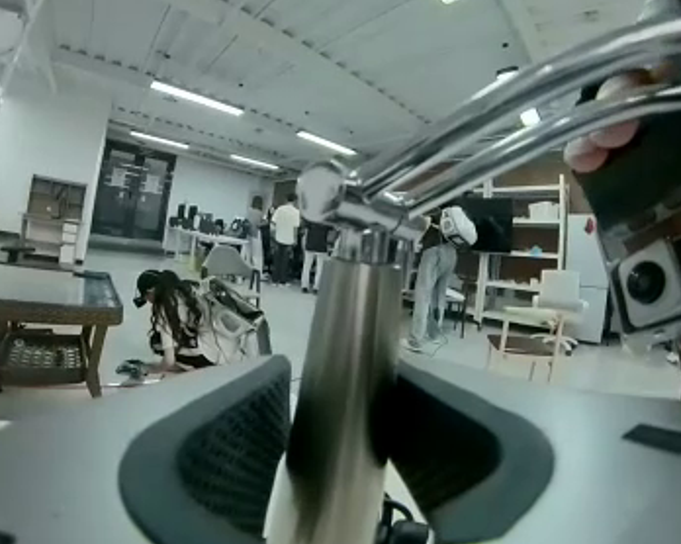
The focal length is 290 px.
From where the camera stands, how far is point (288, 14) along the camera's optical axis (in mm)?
1877

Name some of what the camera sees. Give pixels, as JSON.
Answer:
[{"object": "lamp post", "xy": [345, 345]}]

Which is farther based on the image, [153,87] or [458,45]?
[153,87]

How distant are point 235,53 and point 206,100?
0.705 metres

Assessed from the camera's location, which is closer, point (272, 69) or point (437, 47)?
point (437, 47)

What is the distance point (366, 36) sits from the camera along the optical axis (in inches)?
83.67

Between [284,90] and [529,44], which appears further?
[284,90]

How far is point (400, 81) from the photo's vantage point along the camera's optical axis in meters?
2.869

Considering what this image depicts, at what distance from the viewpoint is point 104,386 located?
52.41 inches

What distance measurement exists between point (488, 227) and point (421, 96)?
187.0 cm

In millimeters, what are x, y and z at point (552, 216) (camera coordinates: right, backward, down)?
(2547, -3101, -558)

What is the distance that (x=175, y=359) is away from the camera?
58.46 inches

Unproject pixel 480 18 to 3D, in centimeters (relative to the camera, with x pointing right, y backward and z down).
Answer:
(117.7, -169.4, -195.0)

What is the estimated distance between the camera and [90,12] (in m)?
1.561

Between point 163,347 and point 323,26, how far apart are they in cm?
276.2

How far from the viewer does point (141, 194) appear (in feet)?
13.079

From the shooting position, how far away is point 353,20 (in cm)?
192.2

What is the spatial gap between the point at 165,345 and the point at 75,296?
2.109 ft
